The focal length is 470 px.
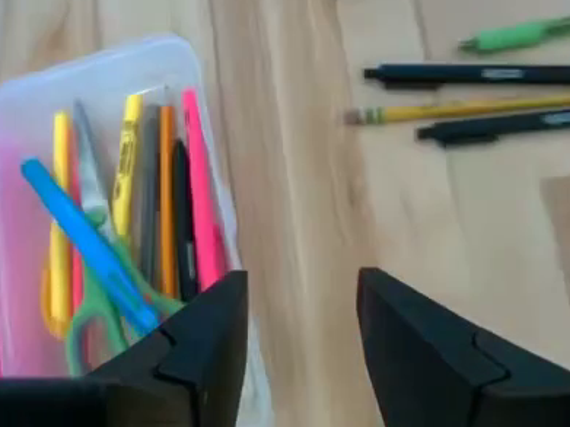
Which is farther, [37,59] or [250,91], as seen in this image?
[37,59]

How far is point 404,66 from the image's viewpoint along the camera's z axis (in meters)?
0.27

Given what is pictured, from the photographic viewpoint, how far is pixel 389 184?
26.5 cm

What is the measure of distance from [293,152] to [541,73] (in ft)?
0.46

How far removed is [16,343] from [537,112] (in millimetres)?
302

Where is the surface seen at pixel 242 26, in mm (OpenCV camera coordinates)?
(-27, -119, 298)

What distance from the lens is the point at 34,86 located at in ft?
0.88

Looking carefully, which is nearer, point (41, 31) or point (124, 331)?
point (124, 331)

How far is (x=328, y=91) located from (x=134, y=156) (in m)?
0.12

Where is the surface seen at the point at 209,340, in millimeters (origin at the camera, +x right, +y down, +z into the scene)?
(-11, 19, 70)

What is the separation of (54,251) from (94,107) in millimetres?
93

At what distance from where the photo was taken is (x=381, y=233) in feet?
0.85

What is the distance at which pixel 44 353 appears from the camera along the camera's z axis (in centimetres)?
24.9

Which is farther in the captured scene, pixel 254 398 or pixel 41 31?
pixel 41 31

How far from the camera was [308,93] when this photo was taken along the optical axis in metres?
0.28

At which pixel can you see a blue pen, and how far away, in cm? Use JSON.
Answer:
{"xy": [85, 241], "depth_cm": 24.8}

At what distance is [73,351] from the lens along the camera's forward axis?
240 mm

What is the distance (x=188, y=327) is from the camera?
0.07m
